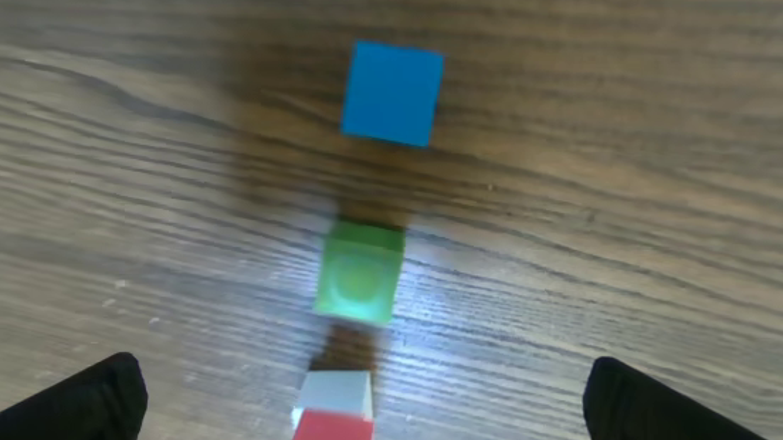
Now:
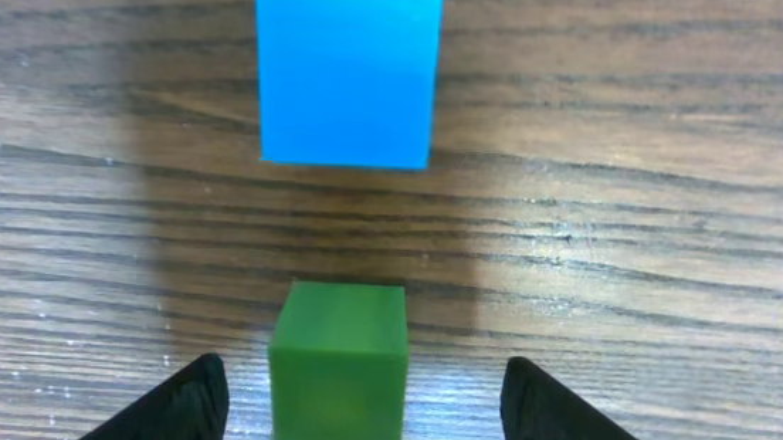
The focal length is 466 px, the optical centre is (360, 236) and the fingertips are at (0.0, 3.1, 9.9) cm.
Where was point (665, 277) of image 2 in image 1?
[569, 248]
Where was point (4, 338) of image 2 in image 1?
[143, 234]
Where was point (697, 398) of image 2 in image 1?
[585, 337]
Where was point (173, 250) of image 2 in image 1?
[266, 190]
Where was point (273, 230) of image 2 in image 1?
[330, 185]
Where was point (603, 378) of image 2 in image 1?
[527, 315]
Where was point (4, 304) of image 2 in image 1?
[149, 211]
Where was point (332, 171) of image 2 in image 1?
[372, 153]
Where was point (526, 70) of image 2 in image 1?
[493, 109]
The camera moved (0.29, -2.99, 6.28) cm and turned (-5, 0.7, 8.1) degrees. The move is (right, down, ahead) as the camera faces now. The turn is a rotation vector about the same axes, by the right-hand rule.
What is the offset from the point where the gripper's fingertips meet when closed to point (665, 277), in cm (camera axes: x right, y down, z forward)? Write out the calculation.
In image 1: (569, 248)
Lens distortion: small
Corrected for the turn = (569, 248) rotated by (5, -0.7, -8.1) degrees = (560, 178)
Disparity in x = 560 - 665 = -105 px
Pixels from centre = 560 - 360 = 200 px
Depth = (focal length * move right - pixels from centre * move ahead) / disparity = (466 * 0.29 - 200 * 6.28) / (-105) = (135.14 - 1256) / (-105) = -1120.86 / (-105) = 10.7 cm
Right of the camera = (x - centre x) * depth / focal length = (665 - 360) * 10.7 / 466 = 7.0 cm
Down from the camera = (y - centre y) * depth / focal length = (277 - 236) * 10.7 / 466 = 0.9 cm
From the fingertips = (right, down, depth) - fingertips = (7.0, 0.9, 10.7) - (0.0, 3.1, 9.9) = (7.0, -2.2, 0.8) cm
Between the fingers? no
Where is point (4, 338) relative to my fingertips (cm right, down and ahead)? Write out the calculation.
In image 1: (143, 234)
Lens distortion: small
Corrected for the turn = (143, 234) rotated by (5, -0.7, -8.1) degrees = (135, 225)
Disparity in x = 135 - 4 = 131 px
Pixels from centre = 135 - 360 = -225 px
Depth = (focal length * move right - pixels from centre * move ahead) / disparity = (466 * 0.29 - (-225) * 6.28) / 131 = (135.14 - (-1413)) / 131 = 1548.14 / 131 = 11.8 cm
Right of the camera = (x - centre x) * depth / focal length = (4 - 360) * 11.8 / 466 = -9.0 cm
Down from the camera = (y - centre y) * depth / focal length = (338 - 236) * 11.8 / 466 = 2.6 cm
From the fingertips = (right, down, depth) - fingertips = (-9.0, 2.6, 11.8) - (0.0, 3.1, 9.9) = (-9.0, -0.5, 1.9) cm
Between the fingers? no
